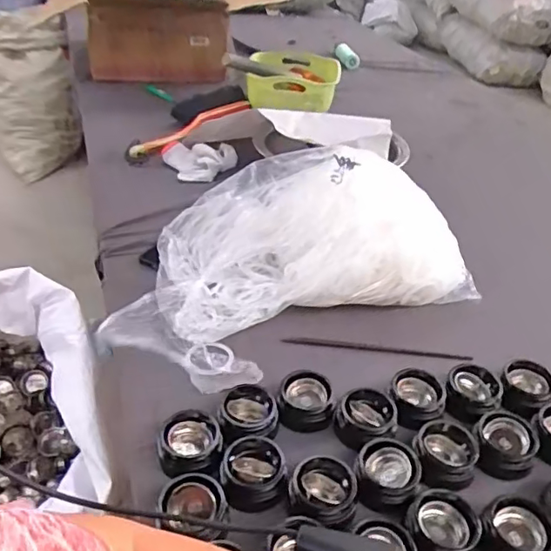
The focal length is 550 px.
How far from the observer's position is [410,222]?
2.313 ft

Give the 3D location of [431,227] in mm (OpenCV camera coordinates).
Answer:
(208, -64, 734)

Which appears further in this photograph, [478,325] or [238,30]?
[238,30]

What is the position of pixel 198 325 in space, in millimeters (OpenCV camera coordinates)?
(-96, 62, 688)

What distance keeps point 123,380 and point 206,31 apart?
116.9 centimetres

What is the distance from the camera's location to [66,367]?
77.7 centimetres

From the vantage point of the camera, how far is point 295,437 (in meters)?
0.596

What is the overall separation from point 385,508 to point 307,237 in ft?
1.104

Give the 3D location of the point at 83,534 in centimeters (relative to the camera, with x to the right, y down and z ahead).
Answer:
(-11.7, 15.8, 33.4)

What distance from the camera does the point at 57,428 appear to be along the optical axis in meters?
0.903

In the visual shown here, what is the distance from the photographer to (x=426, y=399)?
0.620 metres

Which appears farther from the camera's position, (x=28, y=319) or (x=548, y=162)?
(x=548, y=162)

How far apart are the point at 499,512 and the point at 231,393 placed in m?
0.289

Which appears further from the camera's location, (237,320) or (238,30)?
(238,30)

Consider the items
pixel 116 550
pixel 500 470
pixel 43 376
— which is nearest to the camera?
pixel 116 550

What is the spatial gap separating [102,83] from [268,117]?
0.817 meters

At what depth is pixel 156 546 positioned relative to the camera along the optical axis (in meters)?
0.356

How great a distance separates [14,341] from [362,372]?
2.355 feet

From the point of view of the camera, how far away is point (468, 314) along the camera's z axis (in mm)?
924

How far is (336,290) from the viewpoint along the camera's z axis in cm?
70.1

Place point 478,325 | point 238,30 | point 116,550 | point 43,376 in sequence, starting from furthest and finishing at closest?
point 238,30 → point 43,376 → point 478,325 → point 116,550

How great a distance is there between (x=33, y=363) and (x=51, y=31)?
200.0 cm

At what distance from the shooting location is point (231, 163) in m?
1.149
